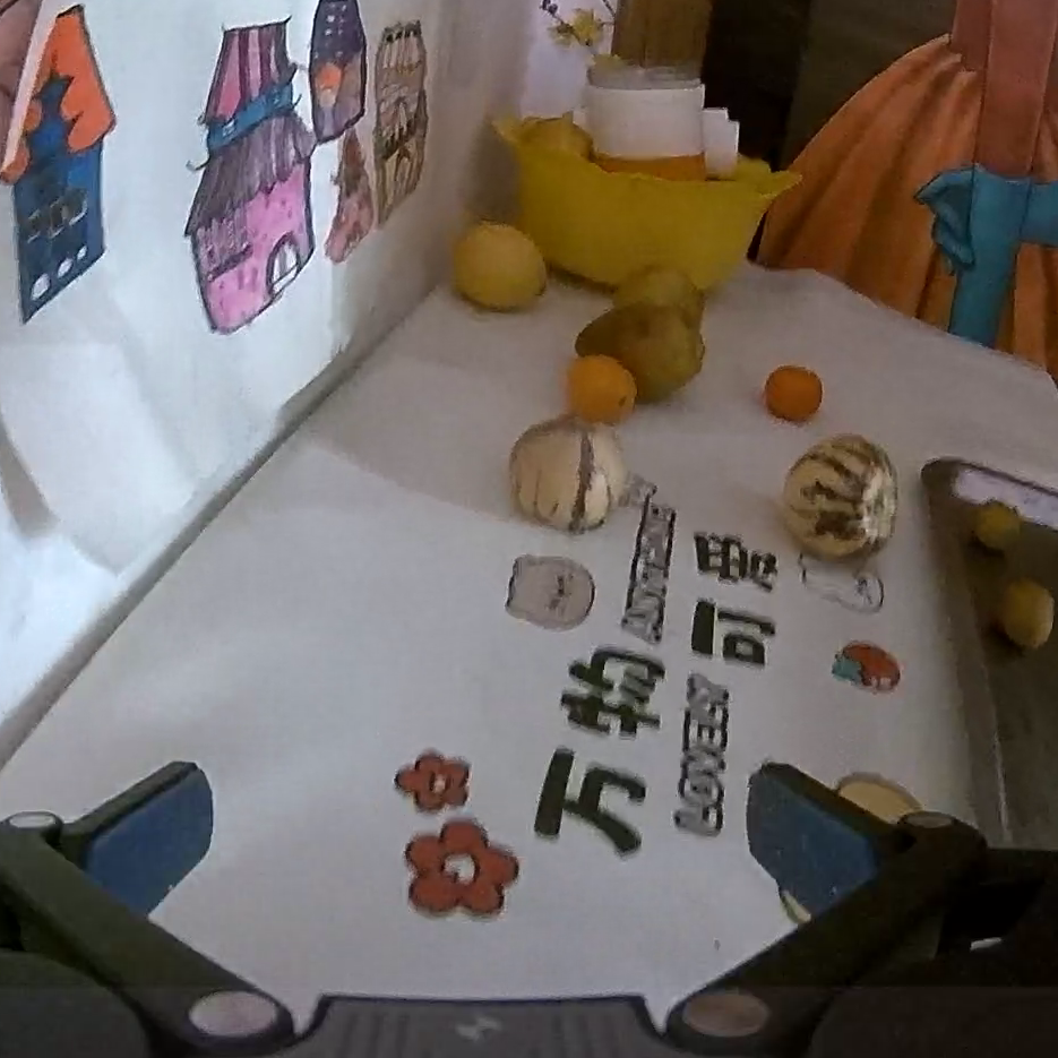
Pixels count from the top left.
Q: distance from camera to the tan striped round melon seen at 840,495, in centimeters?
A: ~32.0 cm
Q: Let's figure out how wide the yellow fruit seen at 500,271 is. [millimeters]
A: ~57 mm
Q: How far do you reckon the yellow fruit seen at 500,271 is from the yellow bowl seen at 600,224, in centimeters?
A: ~7.9 cm
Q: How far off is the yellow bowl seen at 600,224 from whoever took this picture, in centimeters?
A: ~51.0 cm
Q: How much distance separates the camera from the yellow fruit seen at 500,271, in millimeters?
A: ~494 mm
